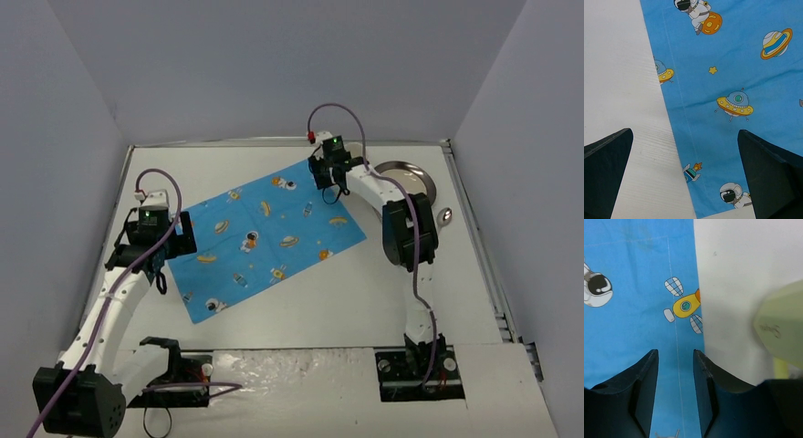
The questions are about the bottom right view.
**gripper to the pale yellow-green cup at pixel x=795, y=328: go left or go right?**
Right

